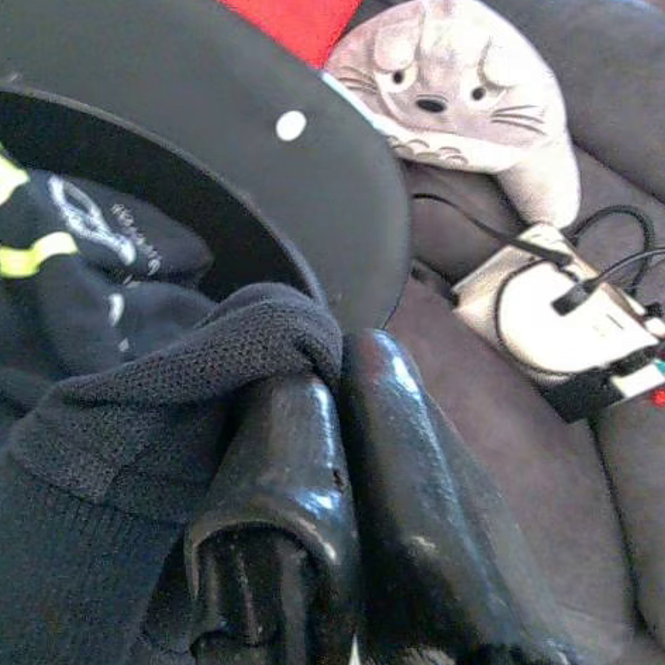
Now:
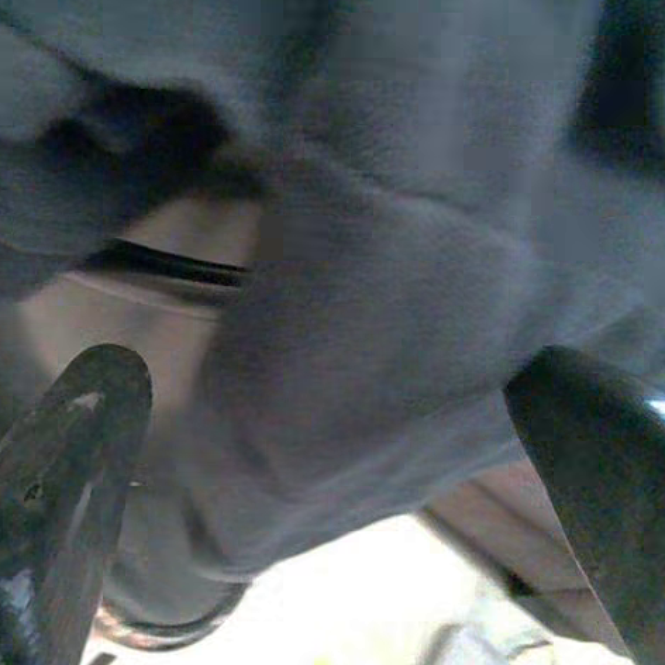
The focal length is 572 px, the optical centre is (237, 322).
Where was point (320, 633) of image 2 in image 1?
out of view
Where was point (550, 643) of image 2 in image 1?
out of view
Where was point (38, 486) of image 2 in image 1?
on the gripper
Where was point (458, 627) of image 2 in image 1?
out of view
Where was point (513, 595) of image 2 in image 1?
out of view
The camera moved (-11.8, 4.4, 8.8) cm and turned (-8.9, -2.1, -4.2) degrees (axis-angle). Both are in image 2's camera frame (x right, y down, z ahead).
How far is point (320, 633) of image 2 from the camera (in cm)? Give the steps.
Same point in image 1: out of view, so can't triangulate
Estimated depth ≈ 79.1 cm
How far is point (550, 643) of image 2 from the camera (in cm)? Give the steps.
Same point in image 1: out of view, so can't triangulate
Estimated depth ≈ 87.9 cm
